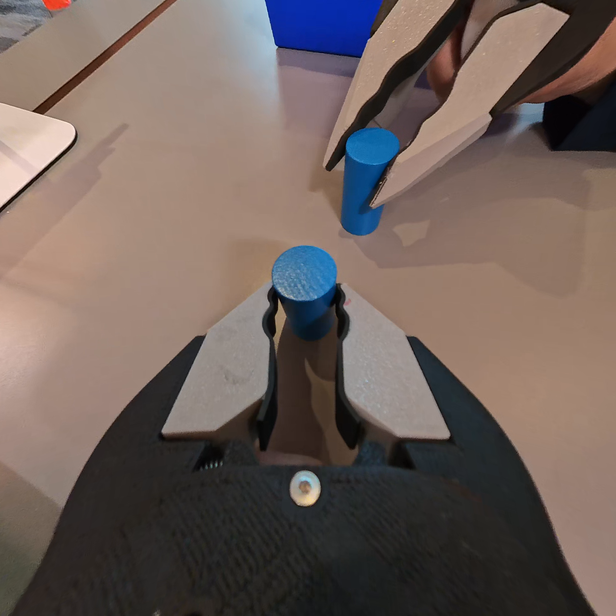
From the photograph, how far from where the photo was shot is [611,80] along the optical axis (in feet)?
0.56

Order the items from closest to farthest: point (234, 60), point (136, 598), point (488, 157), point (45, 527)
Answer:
point (136, 598) < point (45, 527) < point (488, 157) < point (234, 60)

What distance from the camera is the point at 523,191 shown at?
196mm

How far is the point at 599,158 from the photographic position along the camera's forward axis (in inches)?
7.95

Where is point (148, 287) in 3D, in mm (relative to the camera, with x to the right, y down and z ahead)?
(-118, -15, 191)

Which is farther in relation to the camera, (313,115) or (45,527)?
(313,115)

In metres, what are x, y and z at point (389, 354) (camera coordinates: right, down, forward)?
(0.027, 0.015, 0.086)

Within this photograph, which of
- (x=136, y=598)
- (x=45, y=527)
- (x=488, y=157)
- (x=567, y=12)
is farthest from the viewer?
(x=488, y=157)

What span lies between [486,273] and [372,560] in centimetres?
18.3

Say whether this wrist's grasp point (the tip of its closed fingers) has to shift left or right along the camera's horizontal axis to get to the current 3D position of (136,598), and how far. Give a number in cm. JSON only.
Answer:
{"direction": "left", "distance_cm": 2.5}

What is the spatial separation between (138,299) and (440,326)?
20.8cm

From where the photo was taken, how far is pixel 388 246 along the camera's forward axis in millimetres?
188

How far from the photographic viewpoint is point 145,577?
40mm

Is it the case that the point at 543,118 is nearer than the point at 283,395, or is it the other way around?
the point at 283,395

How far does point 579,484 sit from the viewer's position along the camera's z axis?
0.13m

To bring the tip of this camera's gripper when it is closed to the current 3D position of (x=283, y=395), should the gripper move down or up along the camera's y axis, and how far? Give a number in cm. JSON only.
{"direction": "down", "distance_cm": 6.6}

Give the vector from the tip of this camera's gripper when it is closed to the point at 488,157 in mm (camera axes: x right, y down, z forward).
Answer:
(148, -109, 59)

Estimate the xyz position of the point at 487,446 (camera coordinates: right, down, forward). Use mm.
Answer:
(42, 33, 61)

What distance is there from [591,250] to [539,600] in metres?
0.22

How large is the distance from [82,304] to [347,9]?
0.35 m

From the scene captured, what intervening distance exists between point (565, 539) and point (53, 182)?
444mm

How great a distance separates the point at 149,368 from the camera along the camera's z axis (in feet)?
0.55

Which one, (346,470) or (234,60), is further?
(234,60)

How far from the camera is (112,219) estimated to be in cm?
22.1

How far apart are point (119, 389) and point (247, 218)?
0.15m

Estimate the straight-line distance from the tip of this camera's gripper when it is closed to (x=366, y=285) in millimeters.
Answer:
48

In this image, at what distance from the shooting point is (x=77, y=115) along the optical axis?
28.5cm
